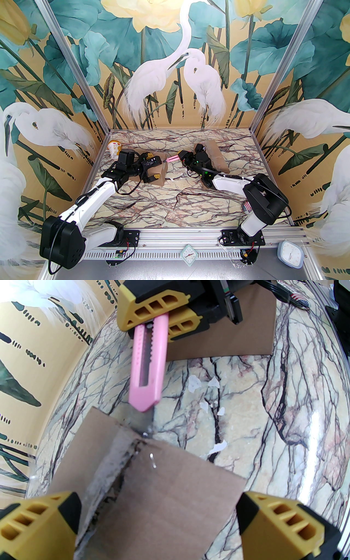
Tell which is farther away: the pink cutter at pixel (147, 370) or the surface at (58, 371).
The surface at (58, 371)

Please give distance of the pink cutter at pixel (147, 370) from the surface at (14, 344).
44.7 cm

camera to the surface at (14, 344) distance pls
32.8 cm

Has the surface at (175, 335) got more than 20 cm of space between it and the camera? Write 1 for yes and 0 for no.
0

